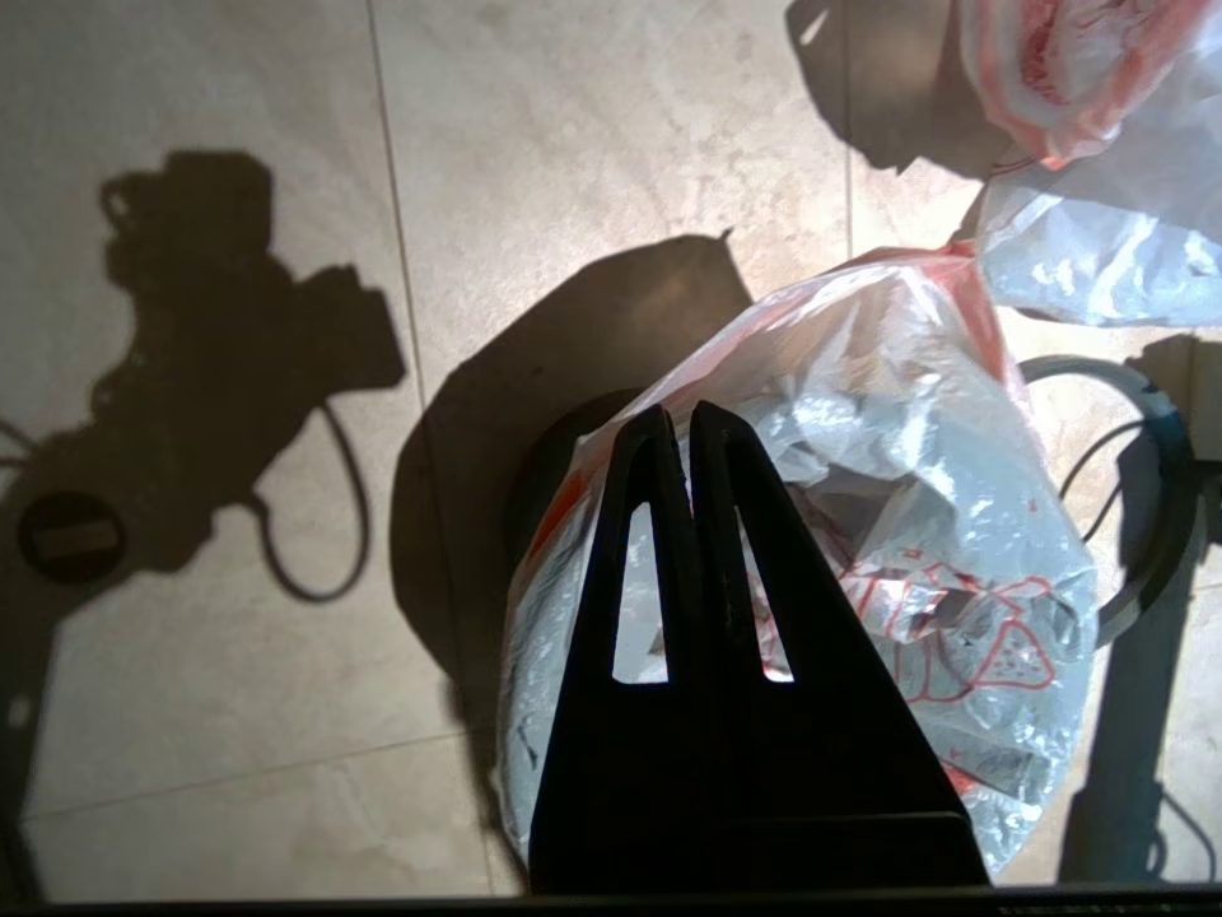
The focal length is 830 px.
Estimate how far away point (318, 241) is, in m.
0.52
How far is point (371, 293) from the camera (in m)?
0.54
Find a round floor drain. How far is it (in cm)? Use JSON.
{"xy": [74, 539], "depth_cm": 52.8}
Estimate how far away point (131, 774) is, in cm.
56.3
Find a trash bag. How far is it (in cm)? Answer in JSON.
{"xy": [866, 371], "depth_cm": 26.9}
